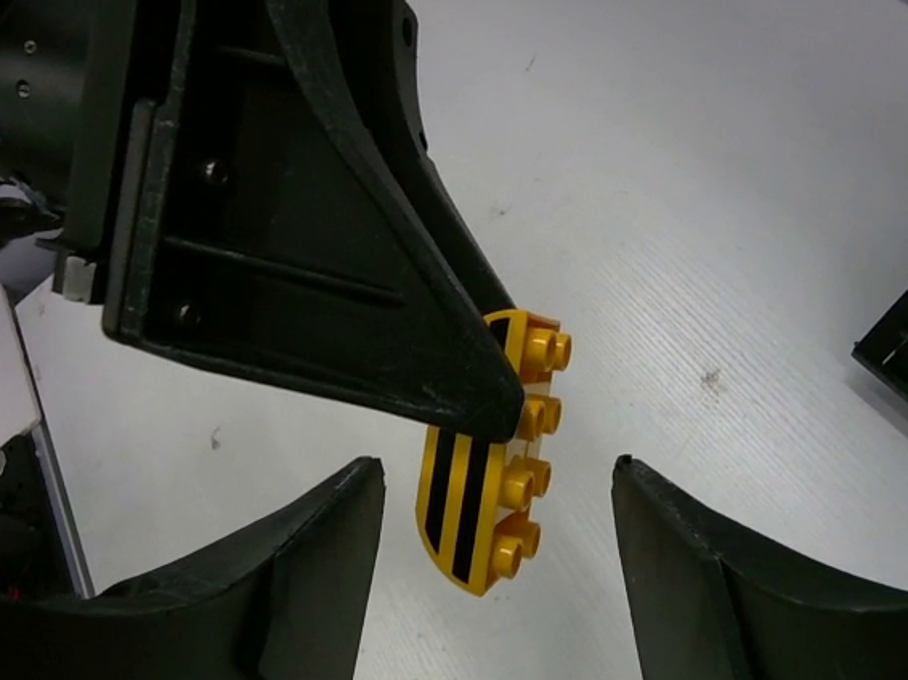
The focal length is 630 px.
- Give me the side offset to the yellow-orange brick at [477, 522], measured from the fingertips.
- 4 millimeters to the left.
